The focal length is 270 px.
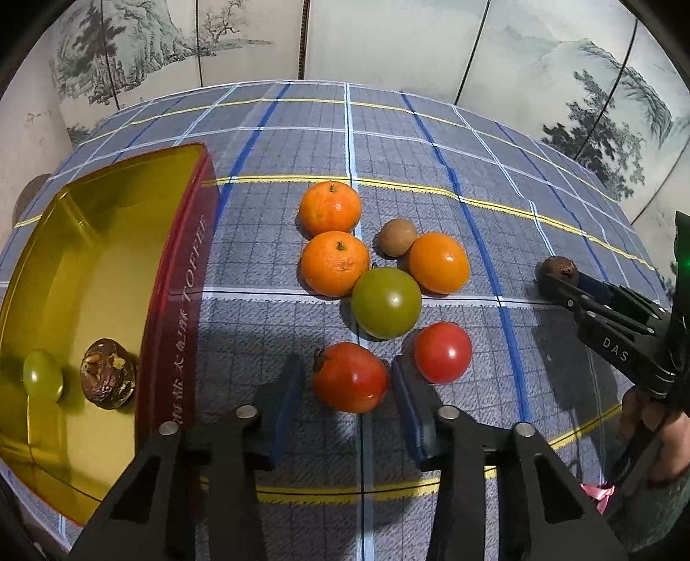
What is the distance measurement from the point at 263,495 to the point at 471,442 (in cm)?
9.8

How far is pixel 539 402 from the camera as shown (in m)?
0.130

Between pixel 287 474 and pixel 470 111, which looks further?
pixel 470 111

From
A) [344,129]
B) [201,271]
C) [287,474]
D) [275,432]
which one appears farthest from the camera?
[344,129]

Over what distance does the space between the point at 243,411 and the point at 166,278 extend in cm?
6.7

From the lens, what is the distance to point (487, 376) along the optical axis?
0.451 feet

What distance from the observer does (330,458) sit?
0.109 meters

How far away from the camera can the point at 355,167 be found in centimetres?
22.4

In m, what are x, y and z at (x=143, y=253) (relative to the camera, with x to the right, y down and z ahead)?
(-0.147, -0.028, 0.151)

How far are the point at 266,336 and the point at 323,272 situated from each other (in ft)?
0.151

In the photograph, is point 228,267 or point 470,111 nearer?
point 228,267

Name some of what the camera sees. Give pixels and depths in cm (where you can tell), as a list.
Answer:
- red tomato (349, 378): 10.3 cm
- green tomato (385, 303): 12.1 cm
- brown kiwi (398, 236): 15.9 cm
- fruit (556, 266): 16.7 cm
- green grape (41, 373)

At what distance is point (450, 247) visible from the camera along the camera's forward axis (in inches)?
5.67

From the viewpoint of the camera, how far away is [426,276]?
14.7cm

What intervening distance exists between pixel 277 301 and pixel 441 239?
0.337 feet

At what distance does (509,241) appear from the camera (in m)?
0.202

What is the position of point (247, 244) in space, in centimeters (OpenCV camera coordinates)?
(-6.5, -3.1, 16.6)

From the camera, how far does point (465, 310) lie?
0.522 ft
